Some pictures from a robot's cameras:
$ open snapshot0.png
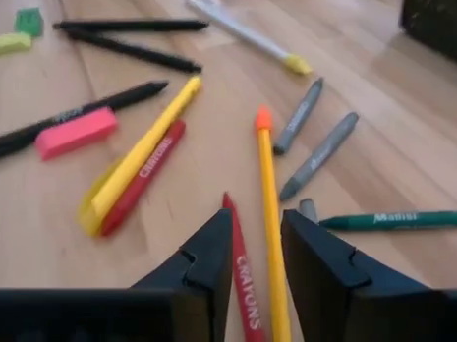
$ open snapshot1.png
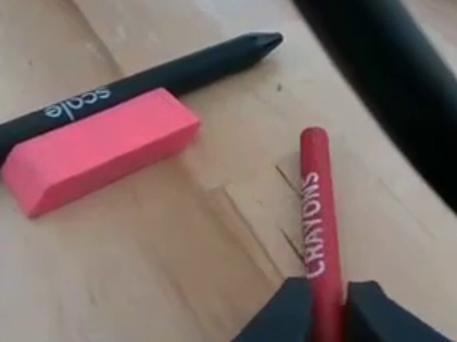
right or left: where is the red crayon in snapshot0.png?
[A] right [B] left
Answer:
B
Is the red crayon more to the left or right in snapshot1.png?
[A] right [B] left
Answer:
A
